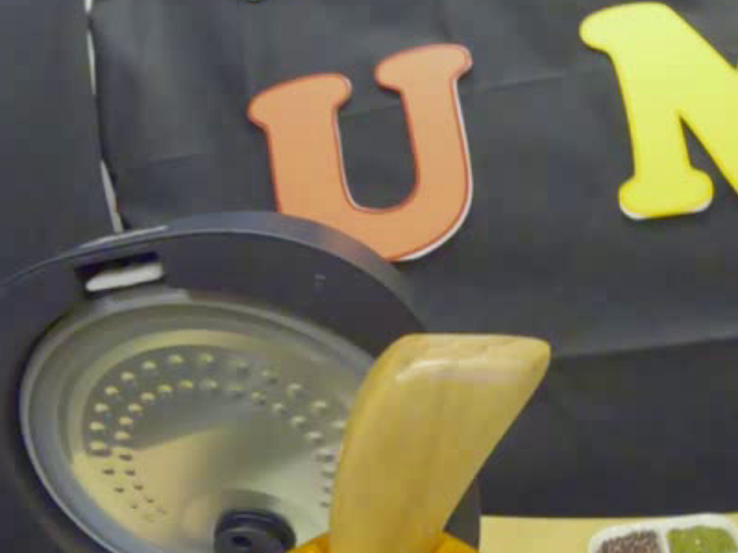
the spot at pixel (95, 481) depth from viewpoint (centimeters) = 21.7
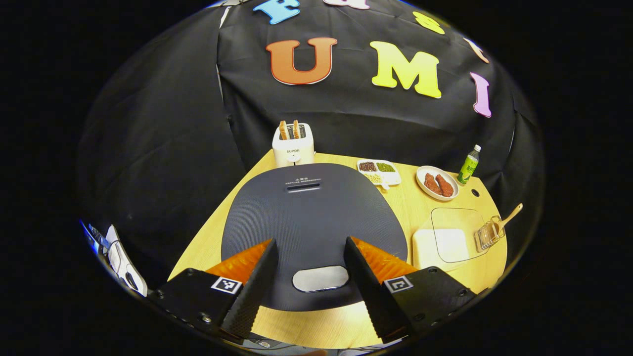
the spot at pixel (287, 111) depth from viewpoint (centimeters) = 67.2
